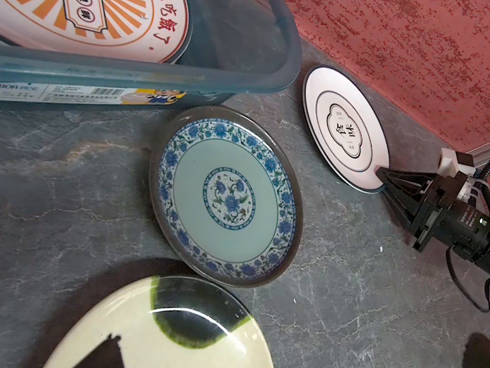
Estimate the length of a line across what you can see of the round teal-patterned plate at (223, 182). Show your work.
Physical span ~ 14.7 cm
Opposite edges: (174, 120), (277, 275)
Apparent span = sqrt((277 - 174)**2 + (275 - 120)**2) = 186 px
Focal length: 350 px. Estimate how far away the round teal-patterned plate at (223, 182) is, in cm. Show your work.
Distance = focal length * physical span / apparent span = 350 * 14.7 / 186 = 27.7 cm
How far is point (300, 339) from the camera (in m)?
0.302
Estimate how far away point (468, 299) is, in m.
0.557
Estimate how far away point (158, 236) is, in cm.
25.0
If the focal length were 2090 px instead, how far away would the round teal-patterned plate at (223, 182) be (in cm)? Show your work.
Distance = focal length * physical span / apparent span = 2090 * 14.7 / 186 = 165.2 cm
